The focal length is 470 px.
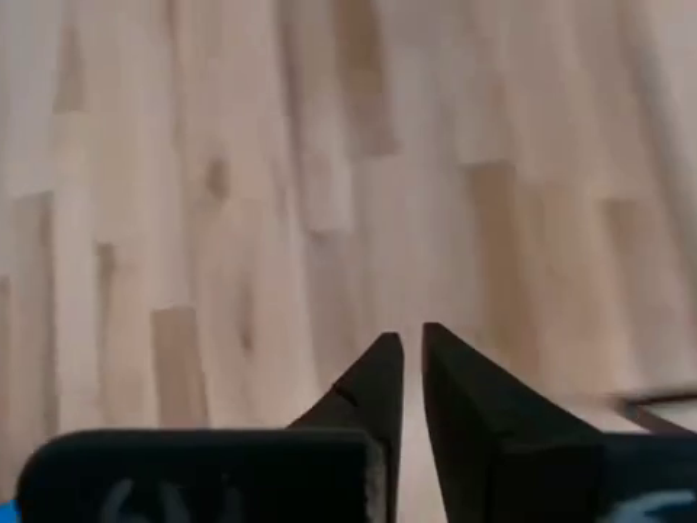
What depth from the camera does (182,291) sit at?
1.278 ft

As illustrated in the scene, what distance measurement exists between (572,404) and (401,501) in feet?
0.456

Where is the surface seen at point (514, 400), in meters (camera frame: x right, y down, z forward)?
(0.024, 0.020, 0.068)

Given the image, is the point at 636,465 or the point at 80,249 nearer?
the point at 636,465

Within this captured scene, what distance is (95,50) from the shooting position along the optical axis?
0.438m

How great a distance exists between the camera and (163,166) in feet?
1.338

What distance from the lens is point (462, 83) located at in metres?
0.363

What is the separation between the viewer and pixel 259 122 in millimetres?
395

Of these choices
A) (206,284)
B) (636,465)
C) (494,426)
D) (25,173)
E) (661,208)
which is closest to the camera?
(636,465)

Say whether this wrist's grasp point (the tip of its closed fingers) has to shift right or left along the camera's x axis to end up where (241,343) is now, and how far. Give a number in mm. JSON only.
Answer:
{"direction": "left", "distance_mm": 98}

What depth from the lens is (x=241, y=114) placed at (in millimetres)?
399

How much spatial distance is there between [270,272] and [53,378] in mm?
209

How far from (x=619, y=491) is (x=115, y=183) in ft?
1.472

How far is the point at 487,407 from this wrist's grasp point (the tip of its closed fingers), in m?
0.043

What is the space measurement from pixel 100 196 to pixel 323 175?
0.654 feet

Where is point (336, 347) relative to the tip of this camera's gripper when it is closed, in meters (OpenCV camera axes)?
(-0.024, 0.047, 0.249)

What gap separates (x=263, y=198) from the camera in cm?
38.5

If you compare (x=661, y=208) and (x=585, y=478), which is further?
(x=661, y=208)

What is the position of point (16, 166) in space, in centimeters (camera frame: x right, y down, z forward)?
(-30.2, -8.7, 43.9)

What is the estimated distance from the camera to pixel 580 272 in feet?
1.075

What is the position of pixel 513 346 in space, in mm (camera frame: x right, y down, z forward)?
(118, 61, 331)

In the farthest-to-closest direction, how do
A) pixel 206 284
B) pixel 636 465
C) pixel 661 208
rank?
pixel 206 284, pixel 661 208, pixel 636 465

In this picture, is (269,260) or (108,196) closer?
(269,260)

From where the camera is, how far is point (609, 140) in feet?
1.098

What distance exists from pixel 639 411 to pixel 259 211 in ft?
1.029

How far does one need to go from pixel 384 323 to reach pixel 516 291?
99 mm

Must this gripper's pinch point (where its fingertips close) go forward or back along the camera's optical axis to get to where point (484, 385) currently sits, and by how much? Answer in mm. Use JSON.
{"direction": "back", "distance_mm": 36}
